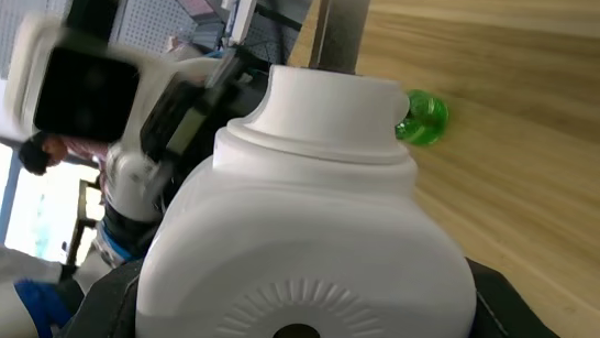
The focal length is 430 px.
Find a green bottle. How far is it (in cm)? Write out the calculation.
Position in the image: (422, 127)
Edges: (414, 145), (431, 96)
Size in pixels = sqrt((431 - 414)**2 + (145 - 96)**2) = 52 px
Real size ~ 4.0 cm
Depth = focal length * real size / size in pixels = 430 * 4.0 / 52 = 33.1 cm
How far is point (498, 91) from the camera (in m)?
0.312
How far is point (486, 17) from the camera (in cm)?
33.6
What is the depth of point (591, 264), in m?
0.240
